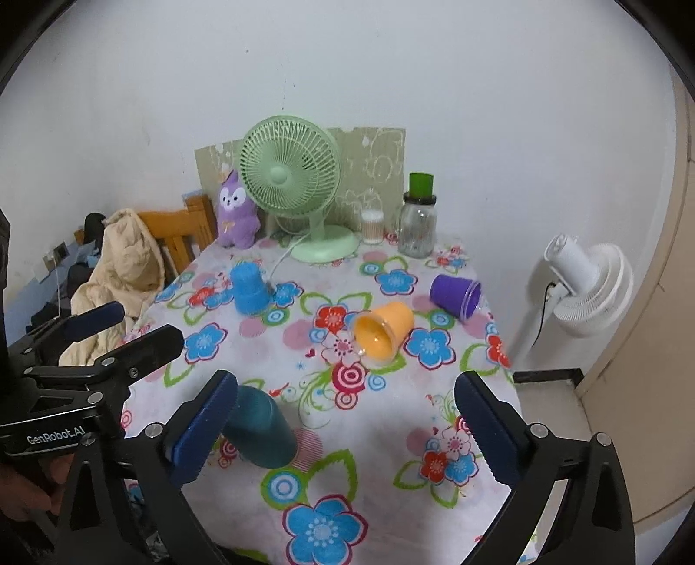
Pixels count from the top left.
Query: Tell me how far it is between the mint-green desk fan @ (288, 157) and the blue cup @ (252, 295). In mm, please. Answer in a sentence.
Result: Measured in 3D, the distance from the mint-green desk fan @ (288, 157) to the blue cup @ (252, 295) is 254 mm.
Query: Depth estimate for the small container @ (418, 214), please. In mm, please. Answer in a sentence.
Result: From the lens, the small container @ (418, 214) is about 536 mm away.
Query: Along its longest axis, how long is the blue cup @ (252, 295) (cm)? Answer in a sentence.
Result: Based on the photo, the length of the blue cup @ (252, 295) is estimated at 9.3 cm.
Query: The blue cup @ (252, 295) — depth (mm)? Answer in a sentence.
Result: The camera sees the blue cup @ (252, 295) at a depth of 439 mm.
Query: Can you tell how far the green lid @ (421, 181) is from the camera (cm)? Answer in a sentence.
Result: Measured from the camera, the green lid @ (421, 181) is 50.0 cm away.
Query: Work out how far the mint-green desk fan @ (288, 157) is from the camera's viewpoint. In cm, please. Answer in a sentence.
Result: From the lens, the mint-green desk fan @ (288, 157) is about 42.8 cm away.
